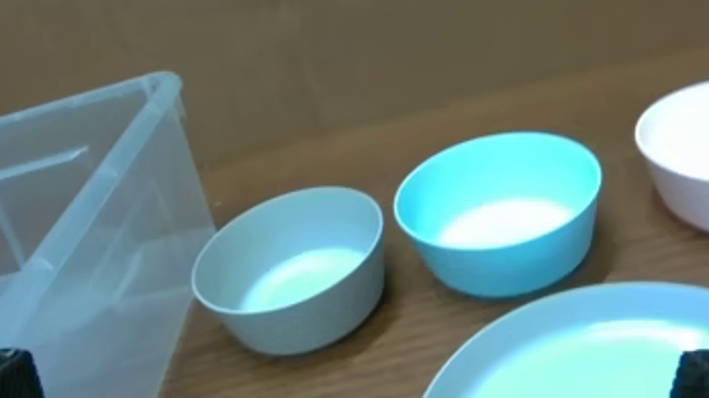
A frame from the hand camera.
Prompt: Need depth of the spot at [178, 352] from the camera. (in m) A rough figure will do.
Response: 0.42 m

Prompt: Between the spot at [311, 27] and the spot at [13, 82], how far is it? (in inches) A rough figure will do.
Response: 12 in

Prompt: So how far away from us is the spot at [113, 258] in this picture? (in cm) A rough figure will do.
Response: 33 cm

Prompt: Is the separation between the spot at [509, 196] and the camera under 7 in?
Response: no

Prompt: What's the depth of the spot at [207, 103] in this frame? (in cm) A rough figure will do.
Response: 63 cm

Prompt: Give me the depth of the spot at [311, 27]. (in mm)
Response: 586 mm

